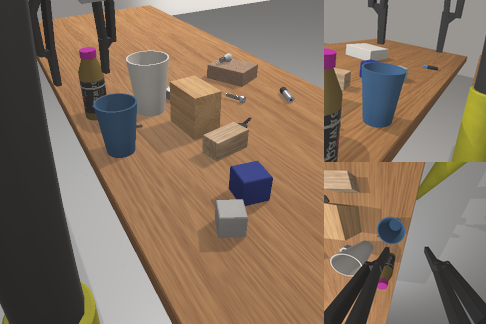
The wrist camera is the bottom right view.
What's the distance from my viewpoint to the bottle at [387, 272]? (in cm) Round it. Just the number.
21
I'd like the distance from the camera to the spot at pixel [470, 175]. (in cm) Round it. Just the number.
91
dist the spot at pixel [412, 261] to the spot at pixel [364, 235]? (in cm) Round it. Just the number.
138
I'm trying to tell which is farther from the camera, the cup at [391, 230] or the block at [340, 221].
cup
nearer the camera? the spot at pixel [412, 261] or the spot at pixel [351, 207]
spot at pixel [351, 207]
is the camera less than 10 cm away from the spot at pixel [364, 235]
no
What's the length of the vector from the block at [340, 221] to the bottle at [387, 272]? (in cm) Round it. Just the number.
18
